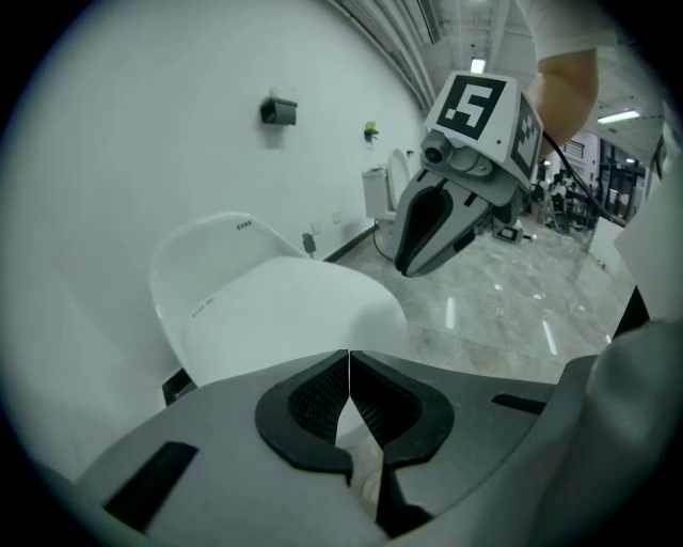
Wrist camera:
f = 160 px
est. distance the surface at column 334, row 216 to the surface at column 360, row 260 - 0.426m
est. distance the surface at column 252, row 167 to the surface at column 477, row 246 - 1.961m
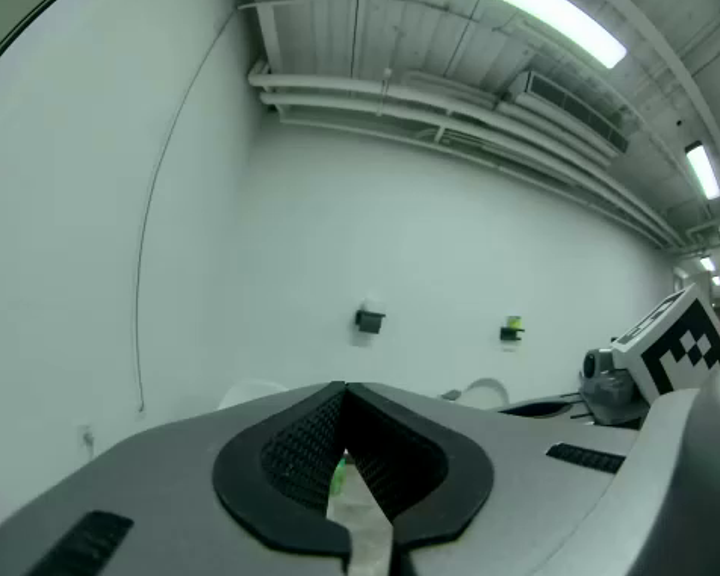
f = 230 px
est. distance the surface at column 344, row 247 to the surface at column 425, row 383 - 1.150m
est. distance the surface at column 465, row 297 to the surface at column 176, row 262 - 1.921m
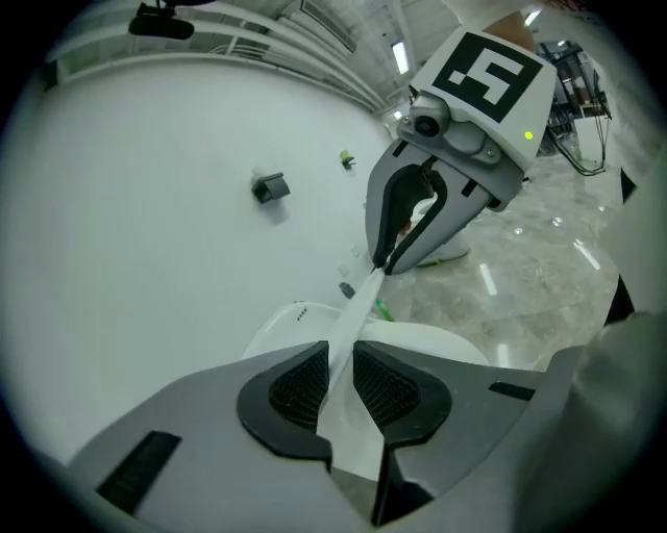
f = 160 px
est. distance the surface at column 462, row 271 to the surface at column 198, row 254 - 1.513m
est. distance the surface at column 339, row 252 to the surface at column 326, row 211 - 0.333m
